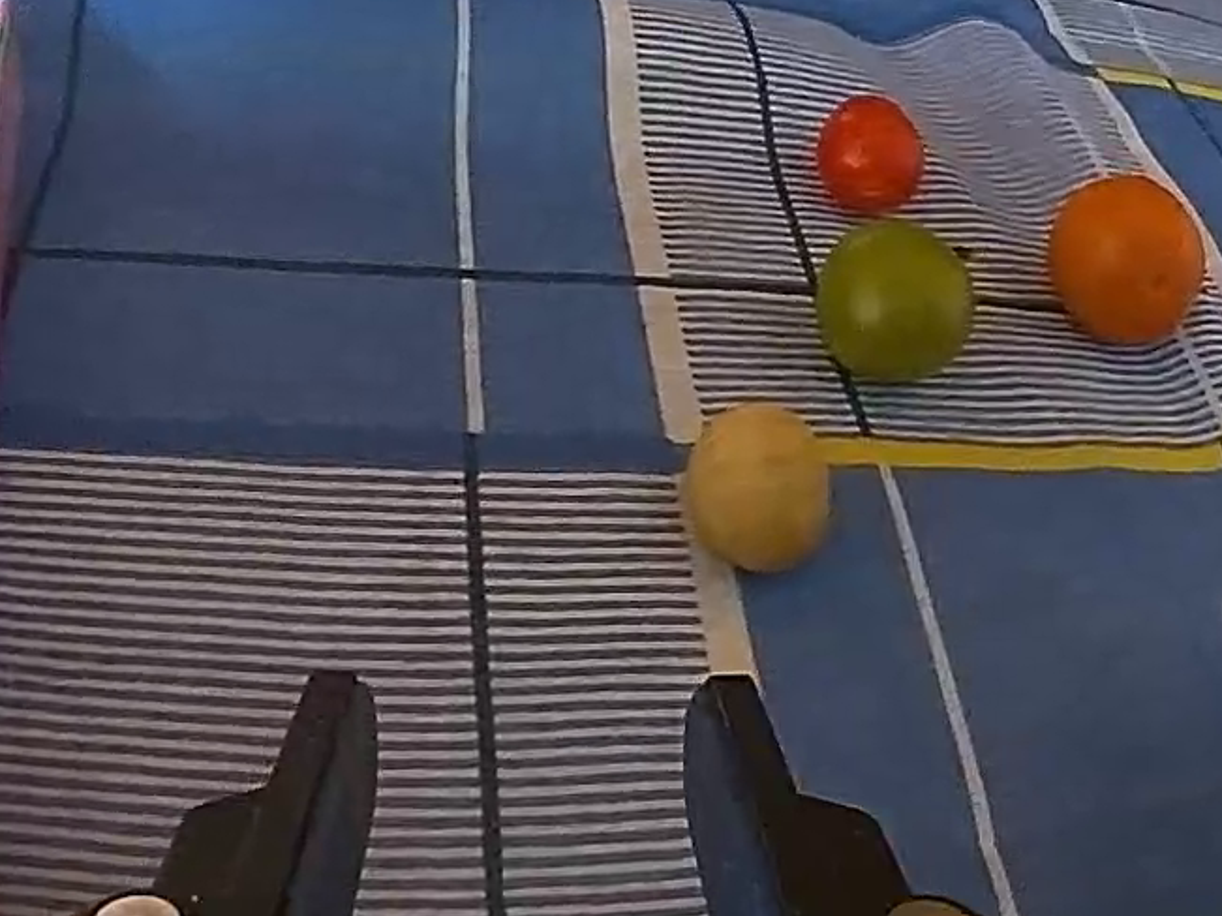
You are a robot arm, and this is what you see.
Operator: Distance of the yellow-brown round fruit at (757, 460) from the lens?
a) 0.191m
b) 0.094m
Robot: a
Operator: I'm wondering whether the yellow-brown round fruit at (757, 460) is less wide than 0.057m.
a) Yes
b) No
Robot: a
